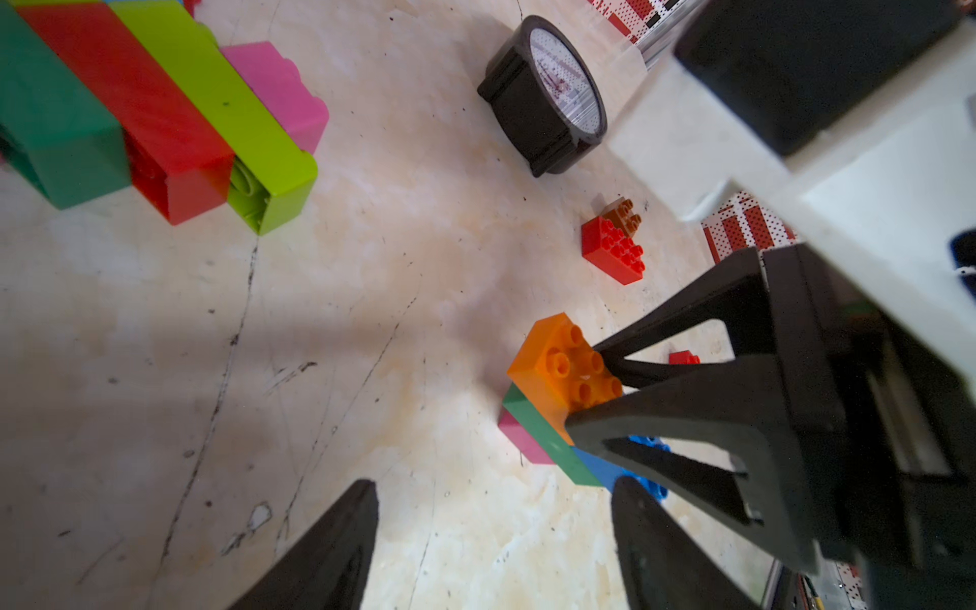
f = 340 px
<question>In a depth map coloured red for near and blue for far, would the red block near (x=611, y=250) be redder than the pink brick near (x=269, y=72)?</question>
<answer>no</answer>
<question>Pulled directly away from the camera, would the red block near (x=611, y=250) lead the way ahead of the pink brick near (x=269, y=72)?</question>
<answer>yes</answer>
<question>Would pushing the pink brick near (x=269, y=72) toward the green brick near (x=516, y=403) send it rightward in this image?</question>
<answer>yes</answer>
<question>Drawing a vertical line through the green brick near (x=516, y=403), how many of the pink brick near (x=269, y=72) and the green brick near (x=516, y=403) lie strictly to its right in the picture: none or one?</question>
<answer>none</answer>
